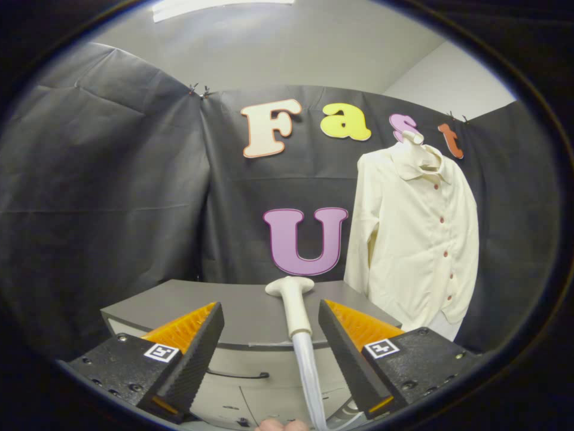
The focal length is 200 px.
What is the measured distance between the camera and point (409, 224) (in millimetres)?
386

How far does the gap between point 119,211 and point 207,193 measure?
1.135 feet

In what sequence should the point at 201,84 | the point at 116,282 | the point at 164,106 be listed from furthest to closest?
the point at 201,84 > the point at 164,106 > the point at 116,282

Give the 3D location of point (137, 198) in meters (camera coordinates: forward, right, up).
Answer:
(0.451, -0.434, 0.063)

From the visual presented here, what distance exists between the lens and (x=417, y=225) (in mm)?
385

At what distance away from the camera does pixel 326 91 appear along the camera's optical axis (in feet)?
2.712

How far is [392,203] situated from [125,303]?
0.633m

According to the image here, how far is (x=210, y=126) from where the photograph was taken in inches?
29.85

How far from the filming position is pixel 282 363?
185mm

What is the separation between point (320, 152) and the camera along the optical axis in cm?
76.7

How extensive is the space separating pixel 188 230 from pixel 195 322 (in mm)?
556

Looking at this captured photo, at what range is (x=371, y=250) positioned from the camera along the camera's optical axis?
39.3 cm

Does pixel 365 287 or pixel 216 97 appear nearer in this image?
pixel 365 287

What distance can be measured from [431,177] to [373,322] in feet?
1.616

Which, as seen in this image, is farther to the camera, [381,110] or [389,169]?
[381,110]

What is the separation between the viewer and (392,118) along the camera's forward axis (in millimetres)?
820

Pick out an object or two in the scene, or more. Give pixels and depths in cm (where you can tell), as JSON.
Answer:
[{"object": "cream long-sleeved shirt", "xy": [417, 233], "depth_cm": 38.1}, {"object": "grey table", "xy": [240, 311], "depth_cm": 31.6}, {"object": "person", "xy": [279, 425]}]

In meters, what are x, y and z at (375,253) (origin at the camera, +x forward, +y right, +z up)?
(0.381, 0.191, -0.090)
